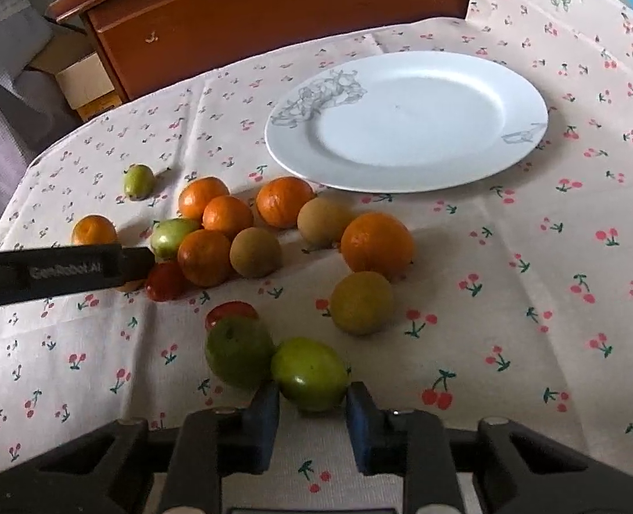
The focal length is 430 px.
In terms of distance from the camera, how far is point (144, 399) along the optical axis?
19.8 cm

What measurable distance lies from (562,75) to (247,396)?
1.156 ft

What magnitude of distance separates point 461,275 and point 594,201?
101 millimetres

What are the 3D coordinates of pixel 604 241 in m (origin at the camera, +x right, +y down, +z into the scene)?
(0.153, -0.011, 0.195)

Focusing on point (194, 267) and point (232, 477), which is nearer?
point (232, 477)

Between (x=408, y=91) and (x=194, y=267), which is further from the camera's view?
(x=408, y=91)

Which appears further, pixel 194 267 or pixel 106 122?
pixel 106 122

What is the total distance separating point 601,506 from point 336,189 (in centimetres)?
24.0

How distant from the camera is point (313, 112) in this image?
334 mm

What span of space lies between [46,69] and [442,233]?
0.676 metres

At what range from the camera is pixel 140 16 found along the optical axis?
408 mm

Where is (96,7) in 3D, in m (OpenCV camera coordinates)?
(-0.248, -0.291, 0.389)

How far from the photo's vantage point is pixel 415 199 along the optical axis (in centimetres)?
25.2

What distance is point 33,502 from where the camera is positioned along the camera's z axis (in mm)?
49

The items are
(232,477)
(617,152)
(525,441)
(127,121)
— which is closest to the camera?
(525,441)

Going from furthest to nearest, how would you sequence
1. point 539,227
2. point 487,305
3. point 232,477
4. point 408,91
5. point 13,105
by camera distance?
point 13,105 > point 408,91 > point 539,227 > point 487,305 > point 232,477

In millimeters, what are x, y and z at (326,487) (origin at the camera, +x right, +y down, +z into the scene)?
(4, 88, 149)

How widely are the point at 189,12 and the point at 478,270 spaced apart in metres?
0.416

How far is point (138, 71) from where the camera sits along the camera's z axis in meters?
0.458

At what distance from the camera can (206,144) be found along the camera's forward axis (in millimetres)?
356

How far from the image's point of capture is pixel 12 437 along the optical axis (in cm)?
19.6

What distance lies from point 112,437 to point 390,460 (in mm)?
61

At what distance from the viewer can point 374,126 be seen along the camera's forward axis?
30.9 centimetres
